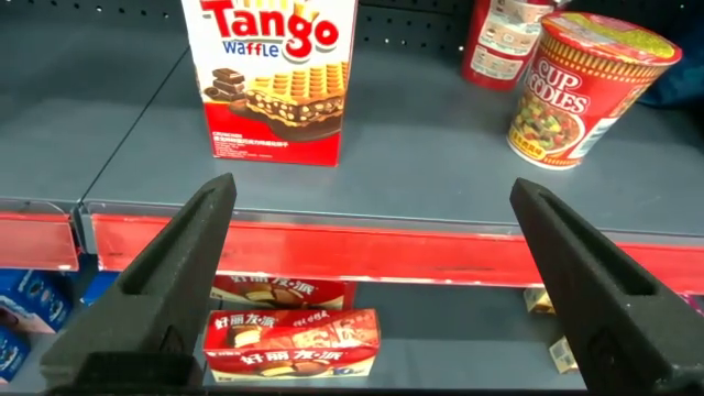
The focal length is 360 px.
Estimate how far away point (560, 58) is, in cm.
26.8
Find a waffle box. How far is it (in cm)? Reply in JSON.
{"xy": [270, 77], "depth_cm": 24.8}
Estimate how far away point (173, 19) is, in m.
0.448
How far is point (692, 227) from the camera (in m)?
0.295
